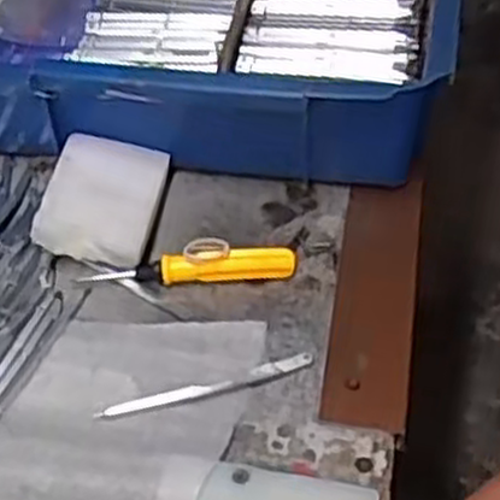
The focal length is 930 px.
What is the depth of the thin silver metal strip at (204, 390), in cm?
45.0
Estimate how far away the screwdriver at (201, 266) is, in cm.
49.8
